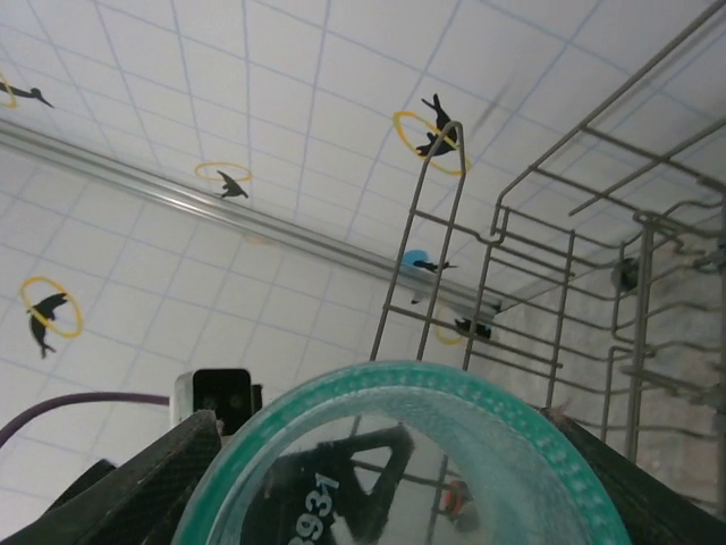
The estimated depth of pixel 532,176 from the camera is 47.1 cm.
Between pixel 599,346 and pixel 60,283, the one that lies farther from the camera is pixel 60,283.
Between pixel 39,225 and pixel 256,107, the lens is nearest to pixel 256,107.
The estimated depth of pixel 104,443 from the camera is 62.7 cm.
